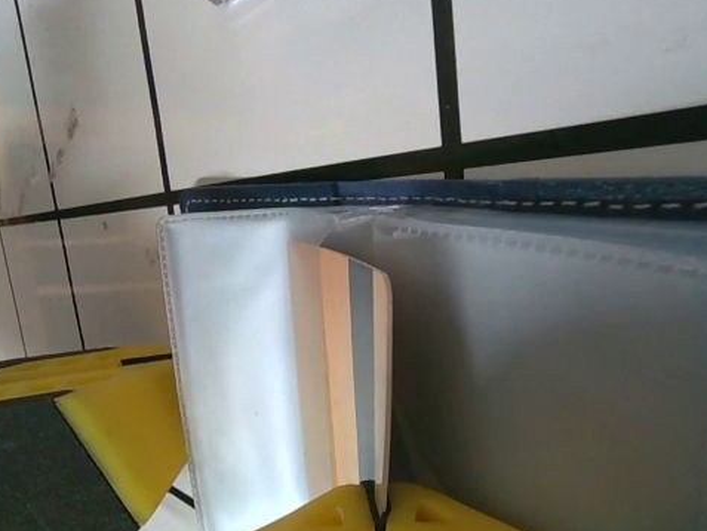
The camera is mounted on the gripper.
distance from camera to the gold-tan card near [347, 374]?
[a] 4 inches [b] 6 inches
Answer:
a
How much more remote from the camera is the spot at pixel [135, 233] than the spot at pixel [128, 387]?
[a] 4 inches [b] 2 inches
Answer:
b
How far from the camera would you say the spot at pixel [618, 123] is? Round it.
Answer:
3 inches
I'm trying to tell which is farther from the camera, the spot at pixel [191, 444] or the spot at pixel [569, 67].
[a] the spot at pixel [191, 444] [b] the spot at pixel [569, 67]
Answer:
a
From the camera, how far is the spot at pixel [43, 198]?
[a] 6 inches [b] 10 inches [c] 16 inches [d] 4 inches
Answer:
b
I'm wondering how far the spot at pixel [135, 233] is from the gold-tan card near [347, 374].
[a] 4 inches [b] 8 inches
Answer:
a
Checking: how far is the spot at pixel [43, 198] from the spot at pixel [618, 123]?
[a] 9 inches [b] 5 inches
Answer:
a
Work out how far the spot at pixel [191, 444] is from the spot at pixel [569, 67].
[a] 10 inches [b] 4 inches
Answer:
b
